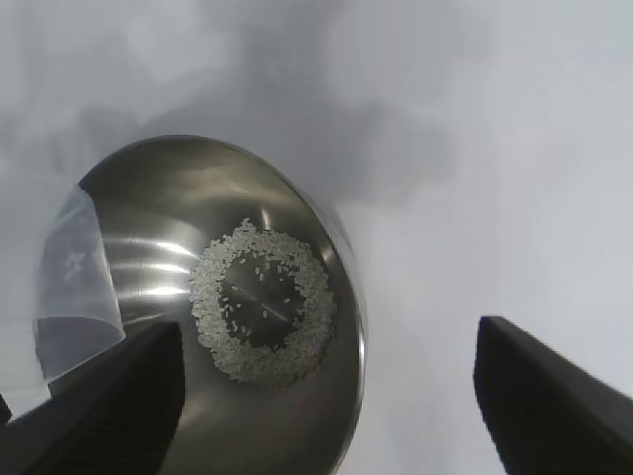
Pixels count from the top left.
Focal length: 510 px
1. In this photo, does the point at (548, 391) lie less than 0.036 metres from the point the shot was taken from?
no
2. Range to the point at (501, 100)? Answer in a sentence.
Along the camera's viewing axis, the point at (501, 100) is 0.232 metres out.
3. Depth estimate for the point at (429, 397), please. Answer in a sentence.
The distance between the lens and the point at (429, 397) is 0.238 metres.
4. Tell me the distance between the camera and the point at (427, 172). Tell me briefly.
The point at (427, 172) is at a depth of 0.241 metres.
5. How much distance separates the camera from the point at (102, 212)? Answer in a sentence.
Along the camera's viewing axis, the point at (102, 212) is 0.220 metres out.
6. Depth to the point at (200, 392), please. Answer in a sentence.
The point at (200, 392) has a depth from the camera of 0.256 metres.
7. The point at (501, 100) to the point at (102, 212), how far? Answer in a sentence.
The real-world distance between the point at (501, 100) and the point at (102, 212) is approximately 0.184 metres.
